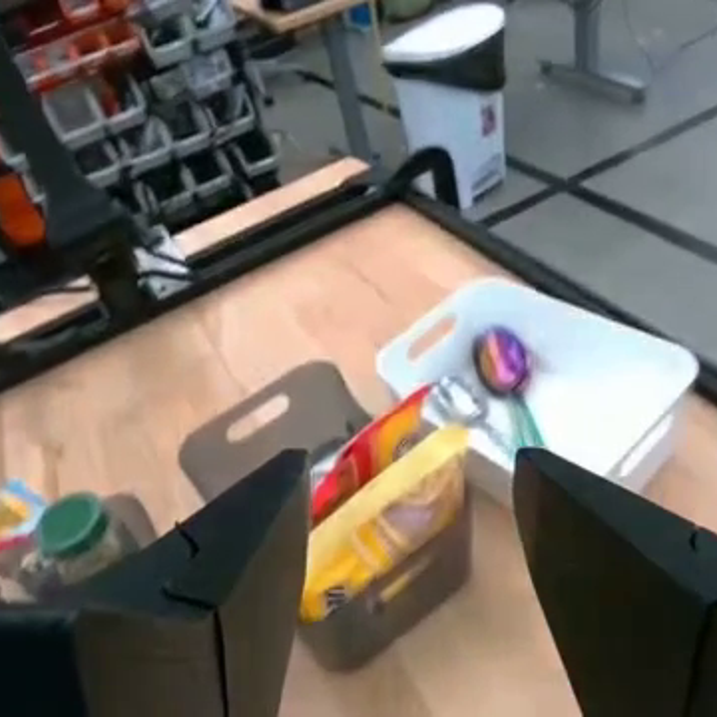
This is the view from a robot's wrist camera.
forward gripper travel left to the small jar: 23.9 centimeters
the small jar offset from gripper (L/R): left: 17.9 centimeters
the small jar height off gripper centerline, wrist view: down: 18.1 centimeters
